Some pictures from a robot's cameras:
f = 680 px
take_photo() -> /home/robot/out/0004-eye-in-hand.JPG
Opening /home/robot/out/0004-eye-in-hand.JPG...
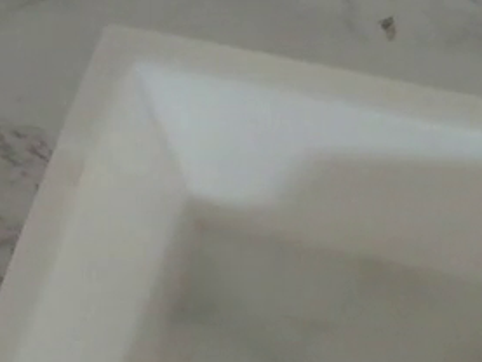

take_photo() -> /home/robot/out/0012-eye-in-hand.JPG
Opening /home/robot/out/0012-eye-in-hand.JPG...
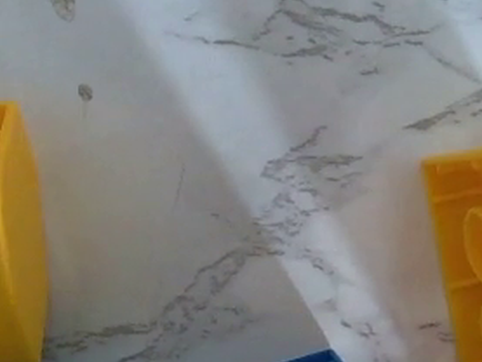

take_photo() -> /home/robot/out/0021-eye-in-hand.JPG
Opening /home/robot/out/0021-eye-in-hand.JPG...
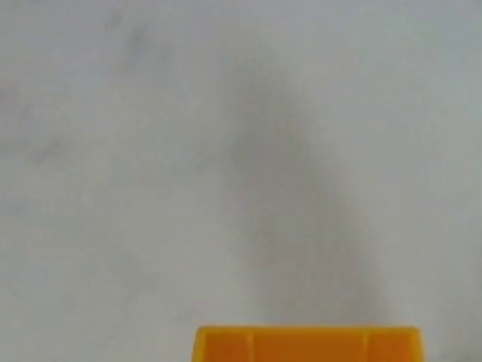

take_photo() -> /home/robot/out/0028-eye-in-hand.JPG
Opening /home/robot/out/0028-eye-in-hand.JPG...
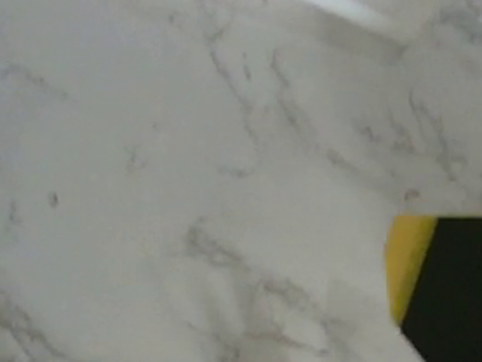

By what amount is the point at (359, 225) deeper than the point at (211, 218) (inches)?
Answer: Around 2.1 inches deeper.
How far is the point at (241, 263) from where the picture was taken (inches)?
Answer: The camera is 11.4 inches from the point at (241, 263).
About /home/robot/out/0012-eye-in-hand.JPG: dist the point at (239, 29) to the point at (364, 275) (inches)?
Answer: They're about 1.9 inches apart.
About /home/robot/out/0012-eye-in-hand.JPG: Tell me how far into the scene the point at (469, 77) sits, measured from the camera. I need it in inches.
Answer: Somewhere near 4.9 inches.
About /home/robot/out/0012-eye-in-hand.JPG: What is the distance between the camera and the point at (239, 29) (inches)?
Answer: About 4.8 inches from the camera.
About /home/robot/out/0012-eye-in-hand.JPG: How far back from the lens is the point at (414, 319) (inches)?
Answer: About 4.8 inches from the camera.
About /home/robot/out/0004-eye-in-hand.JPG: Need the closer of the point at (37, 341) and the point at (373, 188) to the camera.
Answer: I'd say the point at (37, 341).
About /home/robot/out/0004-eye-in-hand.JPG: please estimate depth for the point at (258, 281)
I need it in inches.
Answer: About 8.0 inches from the camera.
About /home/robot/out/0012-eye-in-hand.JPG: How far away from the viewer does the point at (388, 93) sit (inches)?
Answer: Approximately 4.8 inches.
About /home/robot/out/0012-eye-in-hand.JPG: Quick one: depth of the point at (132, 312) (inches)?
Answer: About 4.7 inches.
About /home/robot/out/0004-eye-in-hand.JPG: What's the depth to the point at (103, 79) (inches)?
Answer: Its depth is about 5.8 inches.
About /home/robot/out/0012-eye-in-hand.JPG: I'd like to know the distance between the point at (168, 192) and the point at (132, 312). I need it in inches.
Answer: About 0.9 inches apart.
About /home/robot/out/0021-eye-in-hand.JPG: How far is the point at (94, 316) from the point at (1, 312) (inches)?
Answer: Close to 0.9 inches.
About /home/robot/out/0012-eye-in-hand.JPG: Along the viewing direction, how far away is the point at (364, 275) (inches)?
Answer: Roughly 4.8 inches.
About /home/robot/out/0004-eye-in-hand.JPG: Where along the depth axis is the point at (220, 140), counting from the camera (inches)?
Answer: I'd say 6.4 inches.
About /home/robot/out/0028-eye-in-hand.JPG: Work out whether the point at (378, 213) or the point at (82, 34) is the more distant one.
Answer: The point at (378, 213) is the more distant one.
